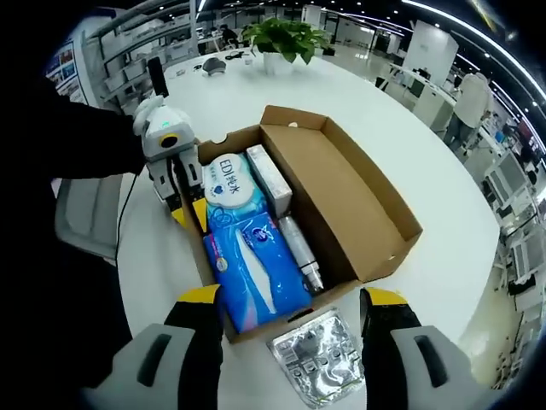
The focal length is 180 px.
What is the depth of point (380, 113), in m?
0.560
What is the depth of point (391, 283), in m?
0.256
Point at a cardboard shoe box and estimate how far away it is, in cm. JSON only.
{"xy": [361, 230], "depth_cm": 22.5}
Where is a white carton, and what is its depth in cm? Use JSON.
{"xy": [274, 184], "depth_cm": 25.8}
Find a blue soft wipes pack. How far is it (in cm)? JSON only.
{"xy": [234, 196], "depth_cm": 24.6}
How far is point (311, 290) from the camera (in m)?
0.230
